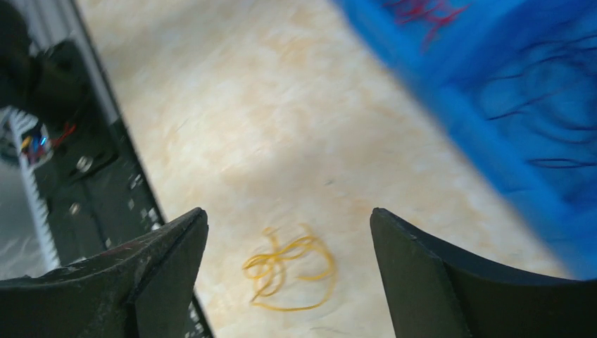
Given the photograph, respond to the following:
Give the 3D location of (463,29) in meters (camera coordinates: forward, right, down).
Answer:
(0.213, 0.117, -0.100)

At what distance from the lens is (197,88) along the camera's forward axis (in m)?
0.354

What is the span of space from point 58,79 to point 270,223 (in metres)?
0.281

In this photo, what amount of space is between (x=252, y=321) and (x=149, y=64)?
0.321 meters

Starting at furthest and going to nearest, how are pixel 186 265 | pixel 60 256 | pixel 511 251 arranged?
pixel 60 256 > pixel 511 251 > pixel 186 265

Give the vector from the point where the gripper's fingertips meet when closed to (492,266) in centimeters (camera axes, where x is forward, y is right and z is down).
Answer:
(-7.2, 5.4, 0.4)

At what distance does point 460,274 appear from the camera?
71 millimetres

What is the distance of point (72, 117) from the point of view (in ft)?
1.165

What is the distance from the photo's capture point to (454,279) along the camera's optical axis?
0.241 feet

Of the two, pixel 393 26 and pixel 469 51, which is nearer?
pixel 469 51

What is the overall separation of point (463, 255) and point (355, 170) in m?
0.211

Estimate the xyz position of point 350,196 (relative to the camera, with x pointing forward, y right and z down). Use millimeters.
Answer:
(291, 50, 24)

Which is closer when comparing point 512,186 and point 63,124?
point 512,186

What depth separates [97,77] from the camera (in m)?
0.385

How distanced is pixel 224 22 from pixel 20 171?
0.991ft

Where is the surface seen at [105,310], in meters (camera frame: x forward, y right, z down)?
(0.068, -0.044, 0.031)

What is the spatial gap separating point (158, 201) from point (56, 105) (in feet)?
0.517

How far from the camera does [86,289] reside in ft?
0.203

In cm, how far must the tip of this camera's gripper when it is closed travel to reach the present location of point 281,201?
15.2

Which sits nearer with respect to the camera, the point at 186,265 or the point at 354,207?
the point at 186,265

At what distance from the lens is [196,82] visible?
356 millimetres

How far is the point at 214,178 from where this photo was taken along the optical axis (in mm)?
320

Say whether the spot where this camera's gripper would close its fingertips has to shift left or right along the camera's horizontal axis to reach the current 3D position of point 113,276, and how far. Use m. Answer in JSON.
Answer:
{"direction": "left", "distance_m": 0.040}

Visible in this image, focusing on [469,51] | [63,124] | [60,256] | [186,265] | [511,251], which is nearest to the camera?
[186,265]

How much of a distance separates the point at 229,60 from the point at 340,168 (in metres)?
0.185

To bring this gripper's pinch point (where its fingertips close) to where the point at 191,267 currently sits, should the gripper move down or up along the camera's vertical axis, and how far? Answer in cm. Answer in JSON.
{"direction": "down", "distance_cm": 2.0}

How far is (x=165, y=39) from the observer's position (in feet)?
1.255
